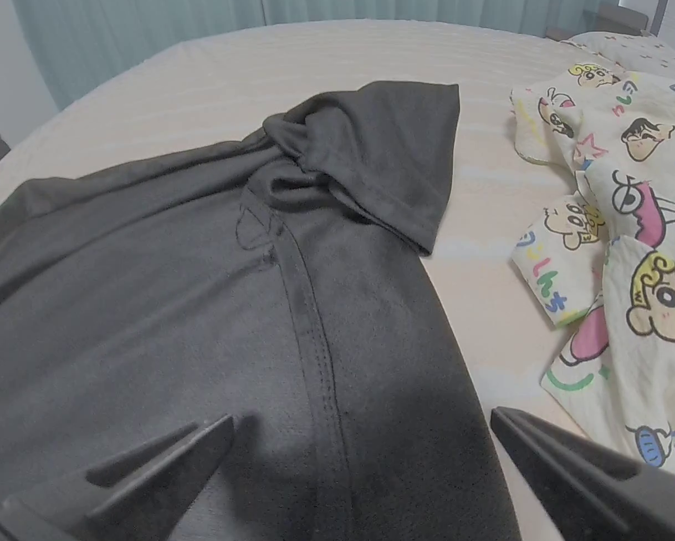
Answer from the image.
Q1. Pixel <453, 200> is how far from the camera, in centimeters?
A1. 17.2

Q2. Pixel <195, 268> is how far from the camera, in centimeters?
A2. 14.8

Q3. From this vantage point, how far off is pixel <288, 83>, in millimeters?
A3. 333

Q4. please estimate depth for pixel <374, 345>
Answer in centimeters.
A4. 11.3

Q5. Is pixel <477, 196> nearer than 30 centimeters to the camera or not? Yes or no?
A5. yes

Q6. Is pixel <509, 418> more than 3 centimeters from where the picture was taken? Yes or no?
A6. yes

